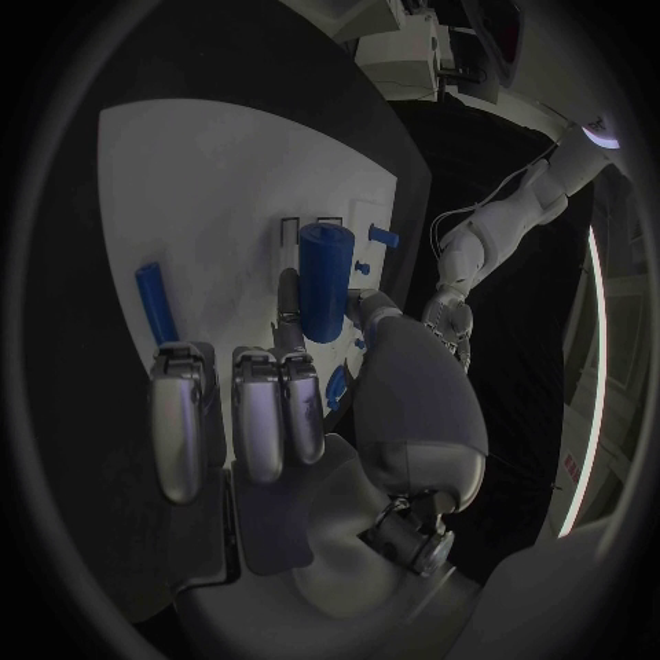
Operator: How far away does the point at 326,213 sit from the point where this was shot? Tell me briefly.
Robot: The depth of the point at 326,213 is 18.4 centimetres.
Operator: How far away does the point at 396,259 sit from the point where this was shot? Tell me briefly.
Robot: The depth of the point at 396,259 is 42.9 centimetres.
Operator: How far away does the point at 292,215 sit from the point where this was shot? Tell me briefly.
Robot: The depth of the point at 292,215 is 15.1 centimetres.
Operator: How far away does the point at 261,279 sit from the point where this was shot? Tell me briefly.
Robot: The depth of the point at 261,279 is 15.0 centimetres.
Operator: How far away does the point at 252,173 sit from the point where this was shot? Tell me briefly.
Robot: The depth of the point at 252,173 is 11.0 centimetres.
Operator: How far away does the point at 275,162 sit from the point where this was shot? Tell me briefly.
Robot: The depth of the point at 275,162 is 12.0 centimetres.
